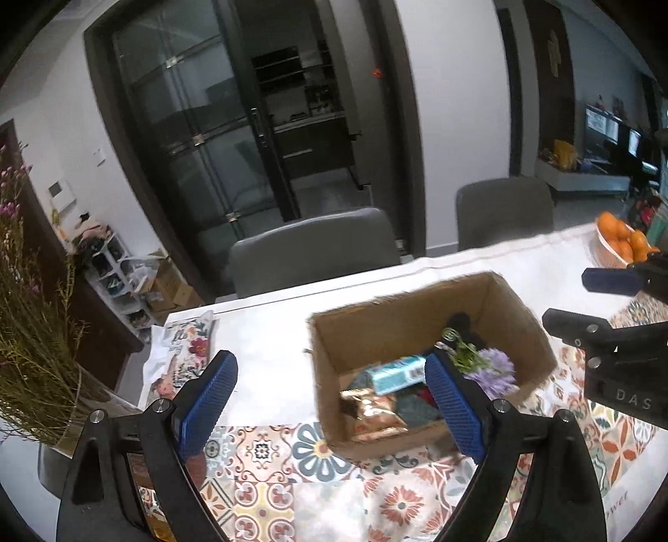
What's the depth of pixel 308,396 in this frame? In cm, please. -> about 36.8 cm
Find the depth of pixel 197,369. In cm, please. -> about 40.2 cm
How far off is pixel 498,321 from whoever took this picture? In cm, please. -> about 27.8 cm
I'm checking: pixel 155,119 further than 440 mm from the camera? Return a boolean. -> true
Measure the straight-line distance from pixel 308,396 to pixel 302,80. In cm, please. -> about 347.5 cm
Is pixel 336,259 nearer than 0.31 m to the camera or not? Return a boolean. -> false
